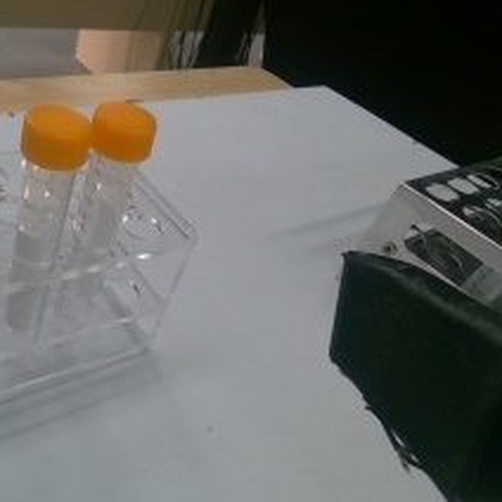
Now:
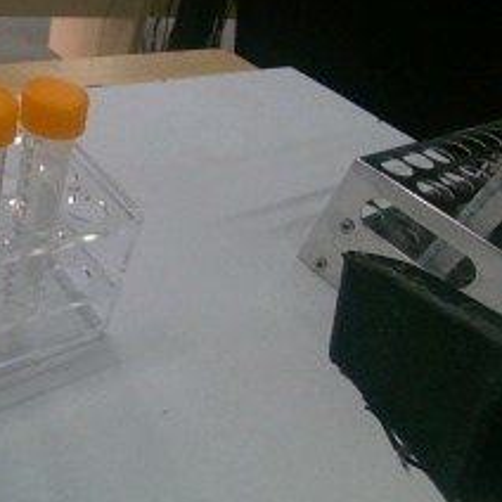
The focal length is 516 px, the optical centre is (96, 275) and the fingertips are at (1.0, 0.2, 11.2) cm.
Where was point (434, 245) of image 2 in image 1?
[479, 271]
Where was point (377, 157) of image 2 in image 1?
[422, 181]
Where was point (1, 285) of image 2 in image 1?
[55, 300]
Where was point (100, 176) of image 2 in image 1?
[153, 195]
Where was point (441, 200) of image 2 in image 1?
[485, 224]
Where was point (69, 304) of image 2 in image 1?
[118, 319]
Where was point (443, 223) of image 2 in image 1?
[488, 249]
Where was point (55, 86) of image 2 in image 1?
[124, 110]
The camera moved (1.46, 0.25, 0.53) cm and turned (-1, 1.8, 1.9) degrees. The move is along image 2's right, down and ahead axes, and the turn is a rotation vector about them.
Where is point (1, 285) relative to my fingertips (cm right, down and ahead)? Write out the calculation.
Match in image 1: (55, 300)
Lens distortion: small
Without the rotation = (55, 300) rotated by (1, -1.8, -1.9) degrees = (39, 293)
Parallax in x = 39 - 1 = 38 px
Pixels from centre = 39 - 96 = -57 px
Depth = (focal length * move right - pixels from centre * move ahead) / parallax = (516 * 1.46 - (-57) * 0.53) / 38 = (753.36 - (-30.21)) / 38 = 783.57 / 38 = 20.6 cm
Right of the camera = (x - centre x) * depth / focal length = (1 - 96) * 20.6 / 516 = -3.8 cm
Down from the camera = (y - centre y) * depth / focal length = (285 - 275) * 20.6 / 516 = 0.4 cm
Offset = (right, down, depth) - fingertips = (-3.8, 0.4, 20.6) - (1.0, 0.2, 11.2) = (-4.8, 0.2, 9.4) cm
Between the fingers? no
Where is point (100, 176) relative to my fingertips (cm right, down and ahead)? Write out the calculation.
Match in image 1: (153, 195)
Lens distortion: small
Without the rotation = (153, 195) rotated by (1, -1.8, -1.9) degrees = (134, 184)
Parallax in x = 134 - 100 = 34 px
Pixels from centre = 134 - 96 = 38 px
Depth = (focal length * move right - pixels from centre * move ahead) / parallax = (516 * 1.46 - 38 * 0.53) / 34 = (753.36 - 20.14) / 34 = 733.22 / 34 = 21.6 cm
Right of the camera = (x - centre x) * depth / focal length = (100 - 96) * 21.6 / 516 = 0.2 cm
Down from the camera = (y - centre y) * depth / focal length = (176 - 275) * 21.6 / 516 = -4.1 cm
Offset = (right, down, depth) - fingertips = (0.2, -4.1, 21.6) - (1.0, 0.2, 11.2) = (-0.8, -4.3, 10.4) cm
Between the fingers? no
